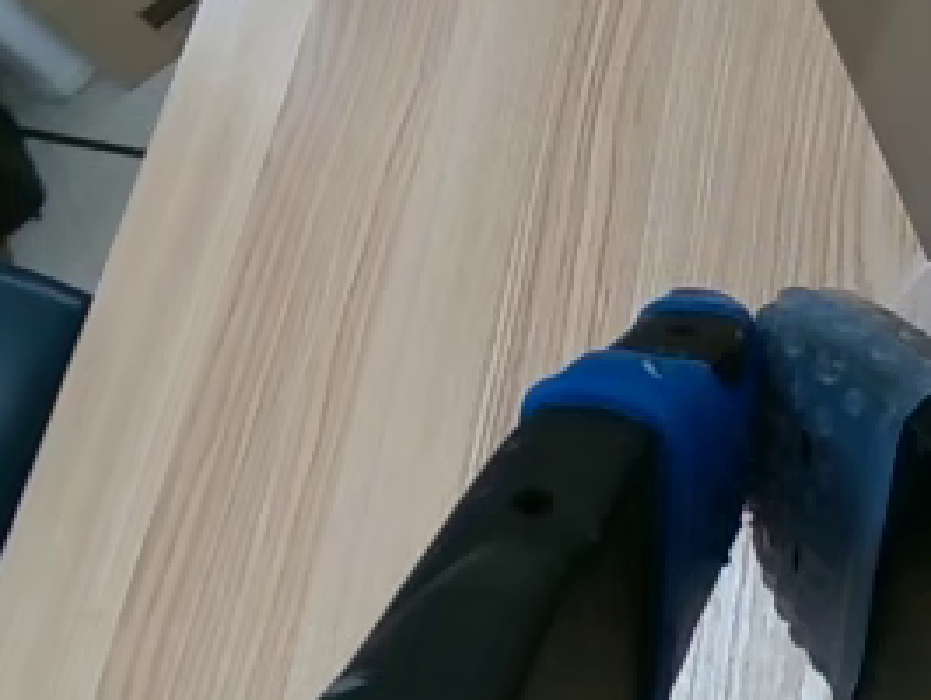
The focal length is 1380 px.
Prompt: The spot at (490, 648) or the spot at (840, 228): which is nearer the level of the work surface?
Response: The spot at (840, 228).

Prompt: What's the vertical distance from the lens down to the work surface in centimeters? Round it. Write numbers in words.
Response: Twenty-eight centimetres.

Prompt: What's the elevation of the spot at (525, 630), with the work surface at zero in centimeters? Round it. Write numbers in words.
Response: Twenty-two centimetres.

